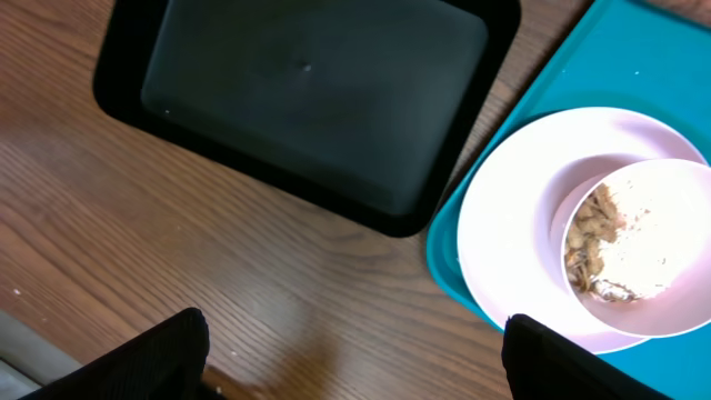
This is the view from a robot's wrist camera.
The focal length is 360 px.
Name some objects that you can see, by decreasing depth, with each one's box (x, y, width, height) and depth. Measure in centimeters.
1. pink plate: [458, 108, 249, 245]; 28.6 cm
2. black plastic tray: [93, 0, 427, 237]; 28.0 cm
3. teal tray: [427, 0, 284, 399]; 26.4 cm
4. pink bowl: [551, 159, 160, 179]; 25.5 cm

